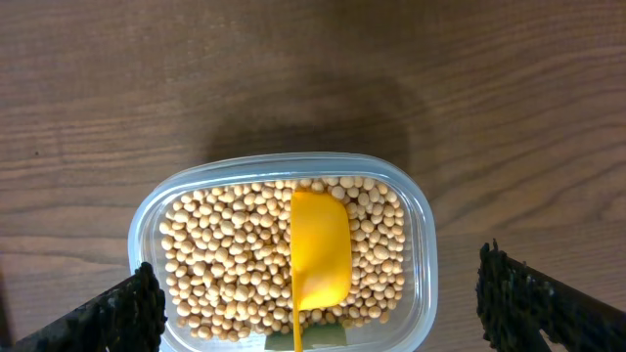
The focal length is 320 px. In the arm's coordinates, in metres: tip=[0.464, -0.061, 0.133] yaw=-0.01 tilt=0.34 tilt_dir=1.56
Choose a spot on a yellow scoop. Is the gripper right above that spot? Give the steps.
Yellow scoop: pixel (320, 229)
Spot straight below the gripper: (310, 230)
Gap right in the picture ≈ 0.005 m
Gap up in the picture ≈ 0.000 m
Picture right, in the arm's axes = (cos(yaw), sin(yaw)) = (cos(-0.01), sin(-0.01)) = (1.000, -0.010)
Picture up, in the arm's axes = (-sin(yaw), cos(yaw)) = (0.010, 1.000)
Move = gap right × picture right + gap up × picture up = 0.005 × (1.000, -0.010) + 0.000 × (0.010, 1.000) = (0.005, 0.000) m
New position = tip + move = (0.464, -0.061) + (0.005, 0.000) = (0.469, -0.061) m
Length of the move = √(0.005² + 0.000²) = 0.005 m
Lined up (within 0.02 m)? 0.005 < 0.02, so yes
